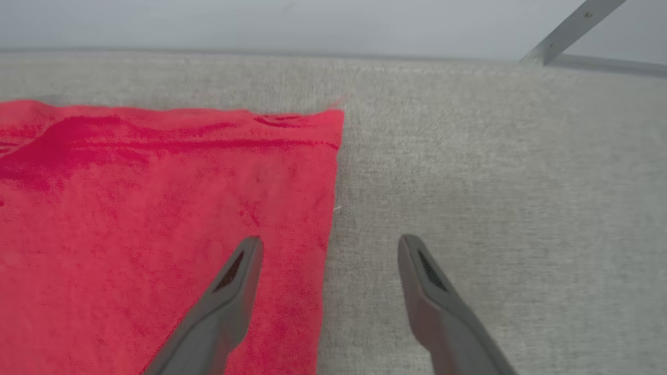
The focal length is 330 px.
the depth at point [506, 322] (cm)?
14.7cm.
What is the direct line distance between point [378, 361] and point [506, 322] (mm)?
60mm.
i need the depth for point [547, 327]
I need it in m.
0.147m.
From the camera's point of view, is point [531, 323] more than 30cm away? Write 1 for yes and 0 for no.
0
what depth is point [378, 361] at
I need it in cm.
13.6cm.
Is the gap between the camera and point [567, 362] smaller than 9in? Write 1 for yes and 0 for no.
1
